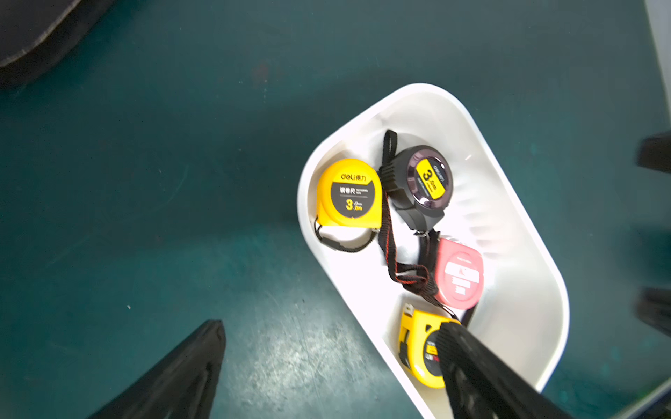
### Tell me which way, left or right, the TCP should go for the black round label @ x=352, y=198.
Confirmed: right.

### Which way is the black tape measure @ x=416, y=178 from the fingertips, left or right, and how far? A rough figure will do.
Should be 0.07 meters right.

### How far should I advance the hand so its fingertips are level with the black tape measure @ x=416, y=178? A rough figure will do.
0.12 meters or so.

### Looking down the gripper's axis, how far ahead of the tips is the black round label @ x=352, y=198? A rough figure will do.
0.11 meters from the fingertips.

